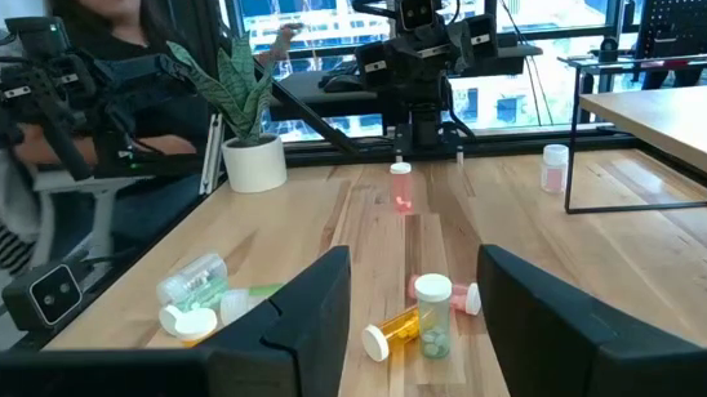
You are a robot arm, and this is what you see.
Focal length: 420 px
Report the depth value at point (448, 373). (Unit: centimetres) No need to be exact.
30
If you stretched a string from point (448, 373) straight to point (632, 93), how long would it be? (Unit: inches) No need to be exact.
14
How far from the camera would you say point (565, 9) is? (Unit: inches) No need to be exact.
122
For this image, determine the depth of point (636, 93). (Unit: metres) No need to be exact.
0.43
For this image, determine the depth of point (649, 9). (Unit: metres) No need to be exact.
1.85
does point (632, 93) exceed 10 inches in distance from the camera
Yes
